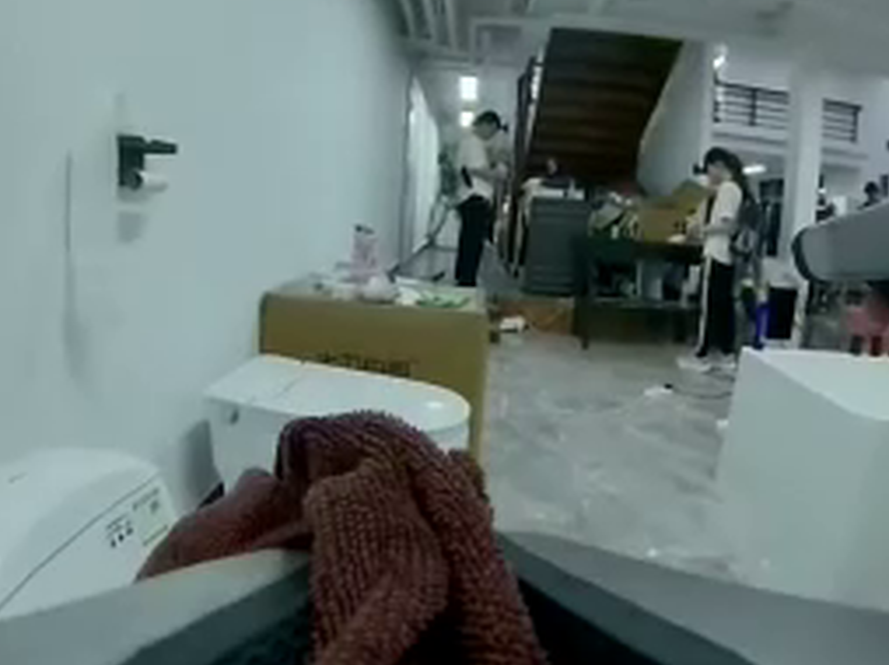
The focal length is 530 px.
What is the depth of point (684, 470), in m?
2.005
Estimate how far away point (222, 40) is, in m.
1.386
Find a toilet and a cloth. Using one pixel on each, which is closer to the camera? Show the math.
Toilet: at (274, 390), depth ~ 139.6 cm
Cloth: at (432, 663), depth ~ 7.6 cm
Depths: 7.6 < 139.6
Closer to the camera: cloth
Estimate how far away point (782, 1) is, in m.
3.366
